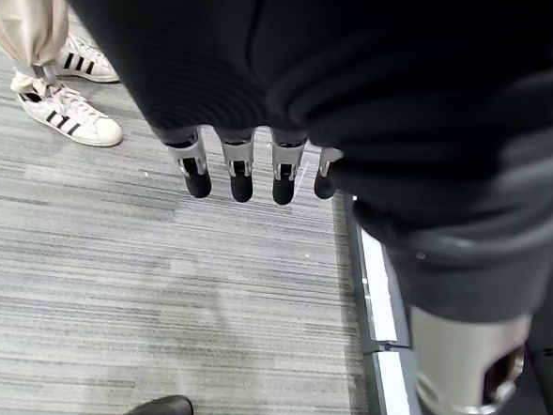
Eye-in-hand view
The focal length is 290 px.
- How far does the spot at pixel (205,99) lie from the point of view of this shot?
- 7.8 cm
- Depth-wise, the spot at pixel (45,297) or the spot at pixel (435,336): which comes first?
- the spot at pixel (435,336)
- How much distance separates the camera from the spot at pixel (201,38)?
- 6.0 cm
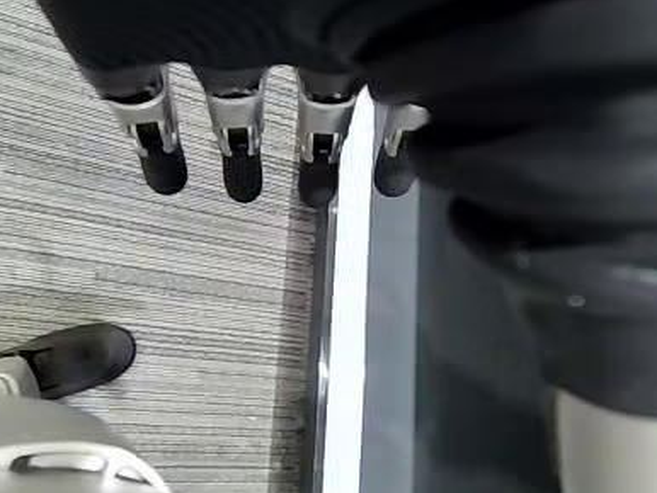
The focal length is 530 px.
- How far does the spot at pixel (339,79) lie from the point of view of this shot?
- 10.6 cm
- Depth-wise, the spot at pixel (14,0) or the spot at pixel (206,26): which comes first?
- the spot at pixel (206,26)
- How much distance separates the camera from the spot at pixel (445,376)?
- 57.7 cm
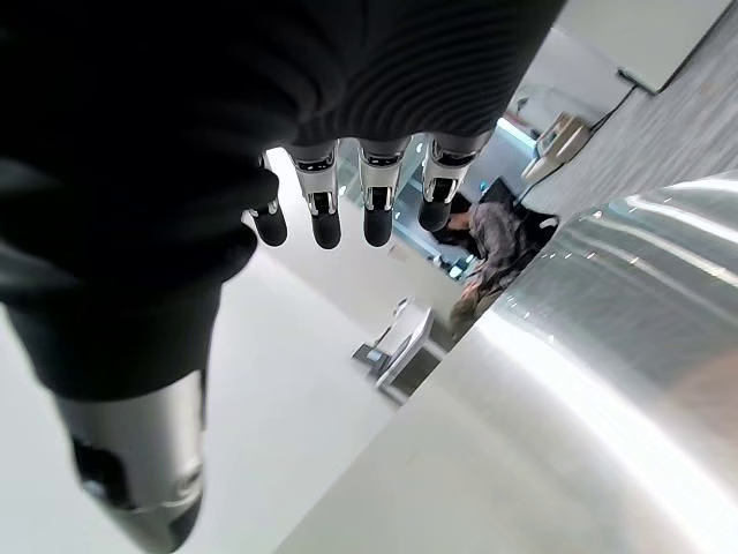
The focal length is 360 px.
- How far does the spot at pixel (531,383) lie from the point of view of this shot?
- 24.1 cm
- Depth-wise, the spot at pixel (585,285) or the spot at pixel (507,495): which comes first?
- the spot at pixel (507,495)
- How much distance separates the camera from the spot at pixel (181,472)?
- 6.8 cm
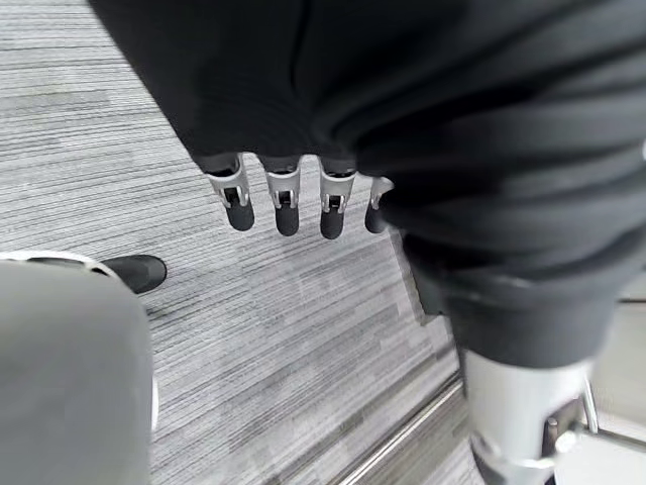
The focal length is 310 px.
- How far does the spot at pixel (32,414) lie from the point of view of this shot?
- 11.4 cm
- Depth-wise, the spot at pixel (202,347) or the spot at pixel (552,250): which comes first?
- the spot at pixel (552,250)
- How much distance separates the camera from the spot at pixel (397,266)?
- 84.3 cm
